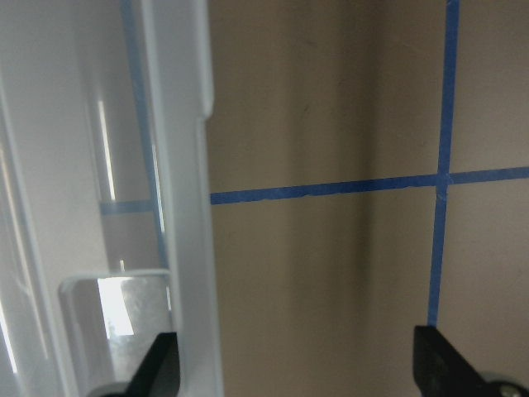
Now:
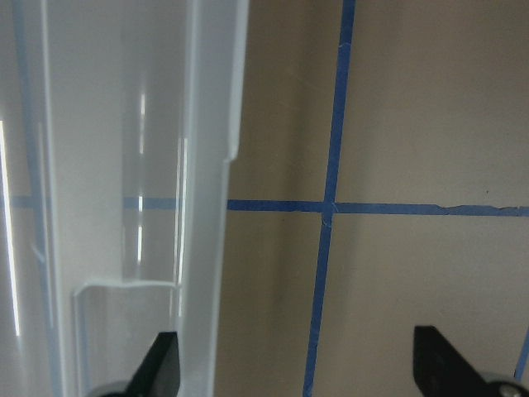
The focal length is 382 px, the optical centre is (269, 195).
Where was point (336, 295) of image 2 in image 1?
[454, 272]
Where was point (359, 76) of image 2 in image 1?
[470, 34]
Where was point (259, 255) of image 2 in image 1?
[372, 238]
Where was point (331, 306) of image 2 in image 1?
[449, 284]
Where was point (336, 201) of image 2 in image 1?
[451, 172]
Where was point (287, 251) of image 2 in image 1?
[400, 230]
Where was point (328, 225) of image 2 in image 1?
[443, 198]
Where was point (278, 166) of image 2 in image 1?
[388, 141]
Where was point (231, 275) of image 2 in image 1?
[343, 261]
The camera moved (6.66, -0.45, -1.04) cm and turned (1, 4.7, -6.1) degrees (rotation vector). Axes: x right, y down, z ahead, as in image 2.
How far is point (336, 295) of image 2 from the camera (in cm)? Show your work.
In image 1: (454, 272)
Lens distortion: small
With the camera's turn undone = (454, 272) rotated by (-1, -4.7, 6.1) degrees = (408, 293)
Parallax in x = 408 - 336 = 72 px
Pixels from centre = 408 - 269 = 139 px
Depth = (focal length * move right - pixels from centre * move ahead) / parallax = (382 * 6.66 - 139 * (-1.04)) / 72 = (2544.12 - (-144.56)) / 72 = 2688.68 / 72 = 37.3 cm
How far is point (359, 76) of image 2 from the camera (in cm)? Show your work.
In image 1: (470, 34)
Lens distortion: small
With the camera's turn undone = (470, 34) rotated by (-1, -4.7, 6.1) degrees = (445, 68)
Parallax in x = 445 - 359 = 86 px
Pixels from centre = 445 - 269 = 176 px
Depth = (focal length * move right - pixels from centre * move ahead) / parallax = (382 * 6.66 - 176 * (-1.04)) / 86 = (2544.12 - (-183.04)) / 86 = 2727.16 / 86 = 31.7 cm
